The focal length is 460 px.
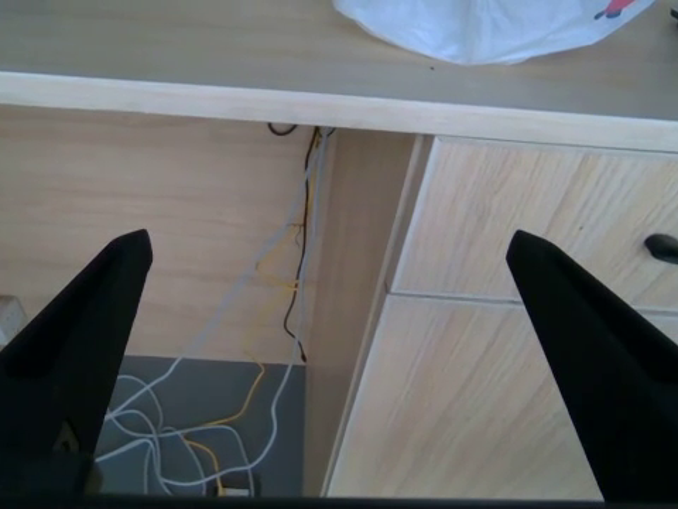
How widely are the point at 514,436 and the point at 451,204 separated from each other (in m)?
0.309

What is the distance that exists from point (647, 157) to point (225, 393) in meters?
0.970

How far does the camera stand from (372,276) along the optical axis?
36.1 centimetres

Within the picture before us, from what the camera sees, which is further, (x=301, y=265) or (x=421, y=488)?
(x=301, y=265)

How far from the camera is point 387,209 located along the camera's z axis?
0.321 m

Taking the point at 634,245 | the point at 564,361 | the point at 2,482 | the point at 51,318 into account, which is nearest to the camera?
the point at 2,482

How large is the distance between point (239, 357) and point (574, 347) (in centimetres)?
107.1

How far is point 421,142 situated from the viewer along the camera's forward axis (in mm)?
260

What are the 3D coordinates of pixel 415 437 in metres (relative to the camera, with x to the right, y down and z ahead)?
(0.076, 0.183, 0.469)

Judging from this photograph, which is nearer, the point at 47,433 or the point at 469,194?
the point at 47,433

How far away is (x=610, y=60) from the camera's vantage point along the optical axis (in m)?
0.315

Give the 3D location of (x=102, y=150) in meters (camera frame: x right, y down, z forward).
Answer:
(-0.390, -0.172, 0.737)

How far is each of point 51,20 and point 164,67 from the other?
111 millimetres

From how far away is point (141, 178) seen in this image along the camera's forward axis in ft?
2.541

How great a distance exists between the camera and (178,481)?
92.2cm

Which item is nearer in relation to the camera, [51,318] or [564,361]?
[51,318]

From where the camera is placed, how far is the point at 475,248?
29.6cm

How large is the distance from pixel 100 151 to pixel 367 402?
60.7 centimetres

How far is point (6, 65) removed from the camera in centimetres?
21.9

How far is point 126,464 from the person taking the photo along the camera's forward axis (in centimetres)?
93.3

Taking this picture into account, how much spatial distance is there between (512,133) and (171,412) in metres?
0.987

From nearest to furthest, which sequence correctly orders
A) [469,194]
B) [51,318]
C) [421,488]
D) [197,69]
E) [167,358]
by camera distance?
[51,318] < [197,69] < [469,194] < [421,488] < [167,358]

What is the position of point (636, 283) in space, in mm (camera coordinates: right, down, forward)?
(197, 19, 325)
